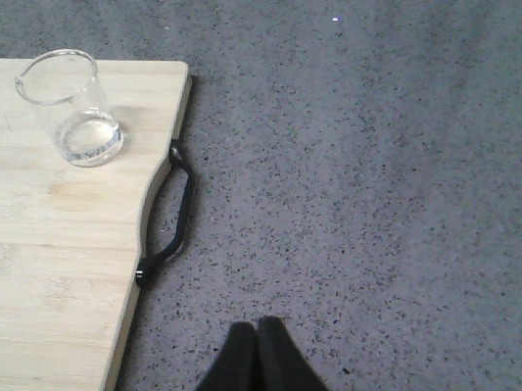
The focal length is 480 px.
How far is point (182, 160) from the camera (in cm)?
33.5
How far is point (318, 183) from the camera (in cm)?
33.0
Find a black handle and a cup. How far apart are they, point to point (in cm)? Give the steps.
Black handle: pixel (149, 265), depth ~ 28.7 cm
Cup: pixel (94, 126), depth ~ 31.5 cm
Gap in the image plane ~ 9.7 cm
Depth gap = 31.5 - 28.7 = 2.8 cm
Straight-line distance = sqrt(gap in the image plane**2 + depth gap**2) = sqrt(9.7**2 + 2.8**2) = 10.1 cm
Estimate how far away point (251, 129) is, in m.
0.363
